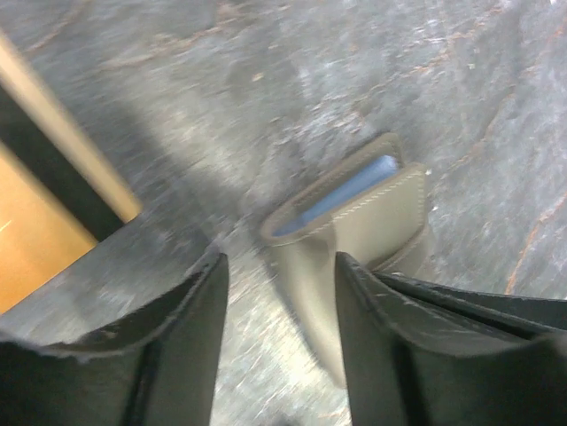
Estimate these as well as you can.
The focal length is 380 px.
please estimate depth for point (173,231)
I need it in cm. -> about 13.8 cm
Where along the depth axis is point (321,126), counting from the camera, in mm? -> about 157 mm
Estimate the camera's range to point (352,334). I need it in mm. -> about 108 mm
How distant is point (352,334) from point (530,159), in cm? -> about 21.3 cm
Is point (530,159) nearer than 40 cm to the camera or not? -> yes
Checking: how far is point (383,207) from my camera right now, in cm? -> about 16.1 cm
